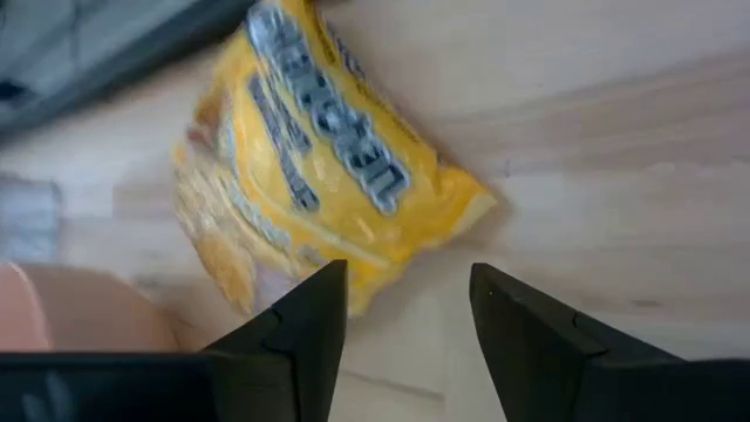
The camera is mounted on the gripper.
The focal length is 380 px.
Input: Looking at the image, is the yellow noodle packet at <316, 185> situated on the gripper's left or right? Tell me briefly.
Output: Left, judging by the image.
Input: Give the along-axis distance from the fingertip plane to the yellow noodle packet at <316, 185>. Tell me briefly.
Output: 2.4 cm from the fingertips.
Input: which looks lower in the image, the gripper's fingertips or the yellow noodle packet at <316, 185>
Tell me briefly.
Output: The gripper's fingertips are lower in the image.
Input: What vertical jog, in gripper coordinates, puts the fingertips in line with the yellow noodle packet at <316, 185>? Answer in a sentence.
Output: It's 2.0 cm up.
